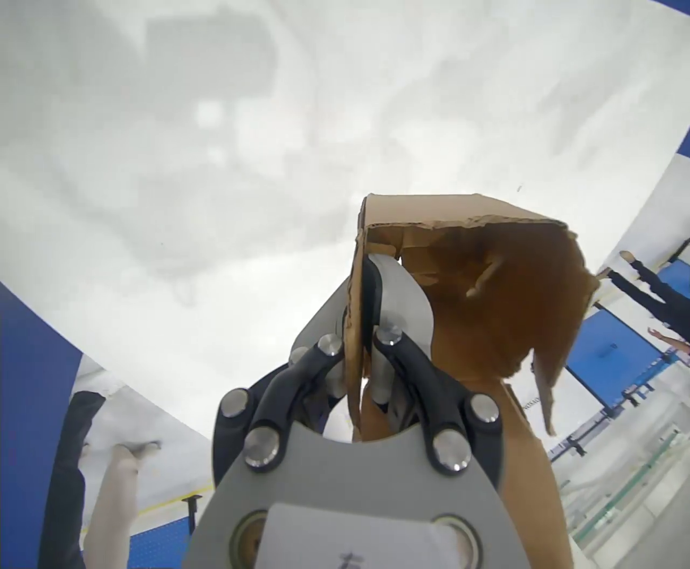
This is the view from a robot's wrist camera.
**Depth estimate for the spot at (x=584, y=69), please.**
about 0.245 meters

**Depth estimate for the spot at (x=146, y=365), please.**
about 0.270 meters

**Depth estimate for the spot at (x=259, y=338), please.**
about 0.316 meters

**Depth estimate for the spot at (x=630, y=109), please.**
about 0.311 meters

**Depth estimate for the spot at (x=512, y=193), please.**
about 0.328 meters

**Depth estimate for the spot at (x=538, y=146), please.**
about 0.290 meters

